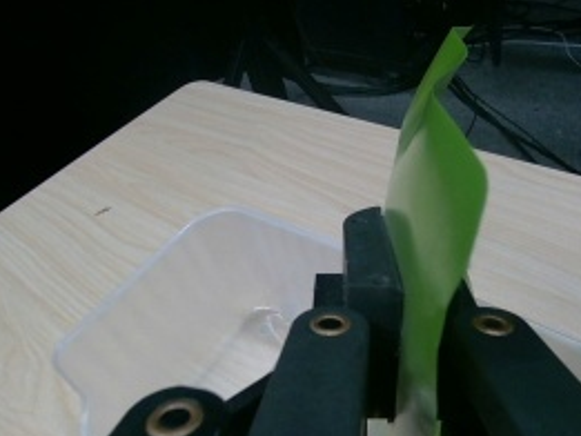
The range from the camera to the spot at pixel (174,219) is 44.7 centimetres.
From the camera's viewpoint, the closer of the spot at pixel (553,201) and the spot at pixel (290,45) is the spot at pixel (553,201).
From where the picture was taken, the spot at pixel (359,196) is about 40.9 centimetres away.
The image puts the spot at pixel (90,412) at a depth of 26.6 centimetres.
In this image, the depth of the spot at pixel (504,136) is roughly 137.0 centimetres.
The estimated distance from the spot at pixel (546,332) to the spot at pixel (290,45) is 162.9 centimetres.
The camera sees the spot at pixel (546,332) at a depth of 19.2 centimetres.
